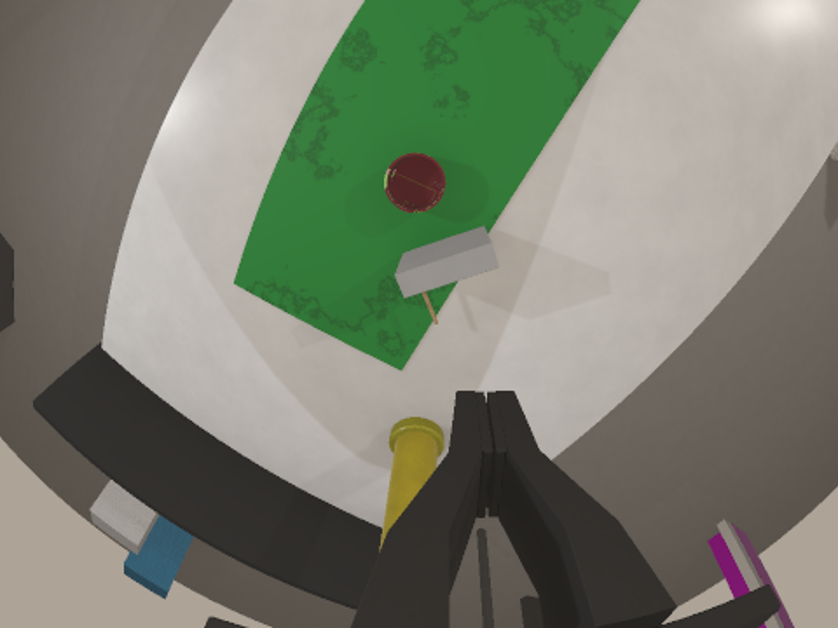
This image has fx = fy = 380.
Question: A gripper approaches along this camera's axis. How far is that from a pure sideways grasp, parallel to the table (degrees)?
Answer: 64

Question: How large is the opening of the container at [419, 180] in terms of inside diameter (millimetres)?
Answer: 63

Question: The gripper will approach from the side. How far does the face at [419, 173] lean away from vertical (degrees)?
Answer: 90

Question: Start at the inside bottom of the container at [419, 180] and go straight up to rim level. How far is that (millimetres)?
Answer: 26

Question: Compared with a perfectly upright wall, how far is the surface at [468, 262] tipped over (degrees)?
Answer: 89

